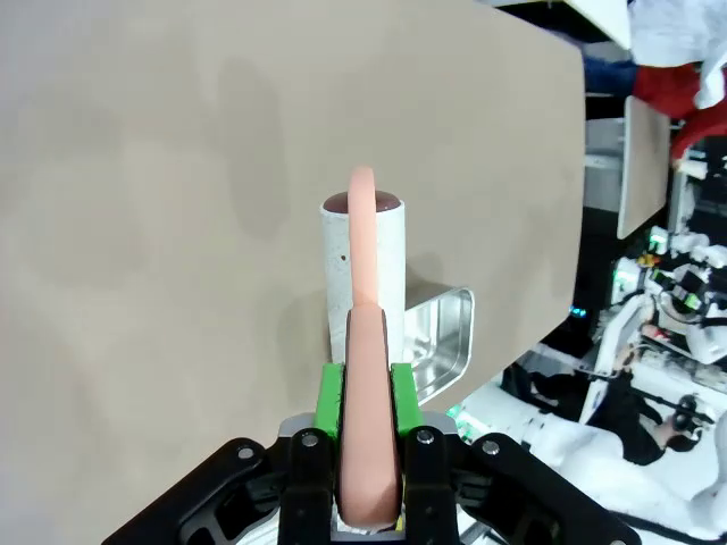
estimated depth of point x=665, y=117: 1754 mm
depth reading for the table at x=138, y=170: 263 mm
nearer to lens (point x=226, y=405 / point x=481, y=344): point x=226, y=405
